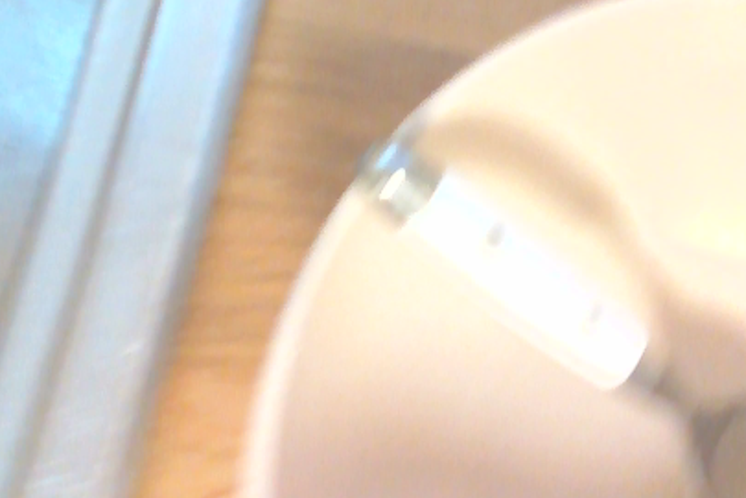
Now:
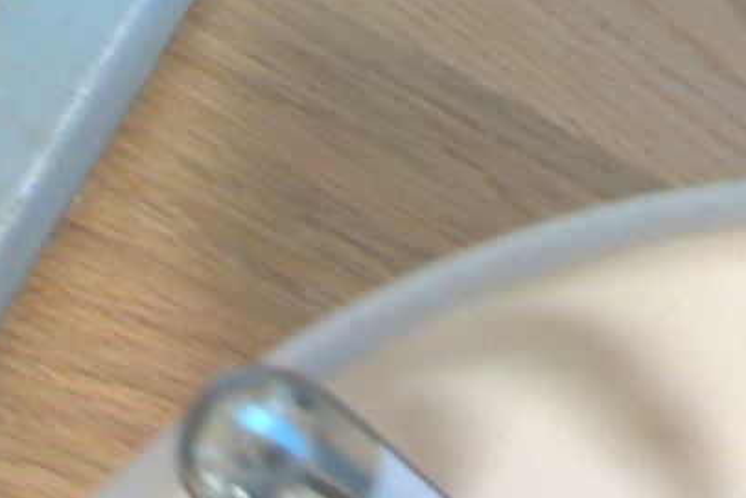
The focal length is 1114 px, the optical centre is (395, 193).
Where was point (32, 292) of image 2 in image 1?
[208, 242]
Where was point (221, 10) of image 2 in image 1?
[269, 49]
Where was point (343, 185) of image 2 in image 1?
[369, 130]
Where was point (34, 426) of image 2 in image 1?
[233, 318]
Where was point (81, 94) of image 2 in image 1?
[204, 120]
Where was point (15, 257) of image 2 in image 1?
[194, 223]
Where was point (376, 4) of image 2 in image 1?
[356, 19]
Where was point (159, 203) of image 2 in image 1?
[265, 171]
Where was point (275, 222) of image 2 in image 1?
[336, 162]
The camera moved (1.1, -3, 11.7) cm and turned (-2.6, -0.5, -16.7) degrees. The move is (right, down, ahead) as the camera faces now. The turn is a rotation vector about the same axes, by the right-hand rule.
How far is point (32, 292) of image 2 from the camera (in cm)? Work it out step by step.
Same point in image 1: (208, 242)
Lens distortion: small
With the camera's turn undone = (208, 242) rotated by (2.6, 0.5, 16.7) degrees = (219, 138)
Parallax in x = 219 - 32 = 187 px
Pixels from centre = 219 - 395 = -176 px
Depth = (focal length × move right - pixels from centre × move ahead) / parallax = (1114 × 1.1 - (-176) × 11.7) / 187 = (1225.4 - (-2059.2)) / 187 = 3284.6 / 187 = 17.6 cm
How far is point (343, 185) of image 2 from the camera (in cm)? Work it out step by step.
Same point in image 1: (369, 130)
Lens distortion: small
With the camera's turn undone = (369, 130) rotated by (2.6, 0.5, 16.7) degrees = (405, 76)
Parallax in y = 76 - 185 = -109 px
Pixels from centre = 76 - 193 = -117 px
Depth = (focal length × move down - pixels from centre × move ahead) / parallax = (1114 × (-3) - (-117) × 11.7) / (-109) = (-3342 - (-1368.9)) / (-109) = -1973.1 / (-109) = 18.1 cm
